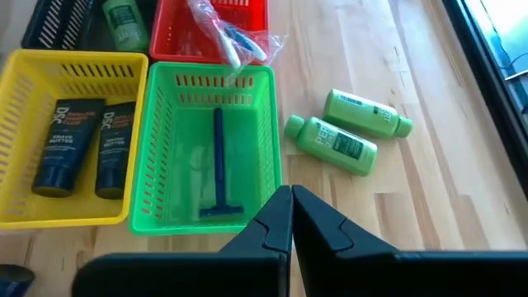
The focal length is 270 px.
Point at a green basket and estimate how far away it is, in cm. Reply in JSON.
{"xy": [168, 135], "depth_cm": 26.8}
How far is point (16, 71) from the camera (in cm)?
22.7
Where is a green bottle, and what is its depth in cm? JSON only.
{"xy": [124, 20], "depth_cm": 29.5}
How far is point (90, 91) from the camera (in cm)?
27.2
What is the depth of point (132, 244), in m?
0.235
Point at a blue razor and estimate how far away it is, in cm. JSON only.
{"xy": [219, 165], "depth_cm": 26.4}
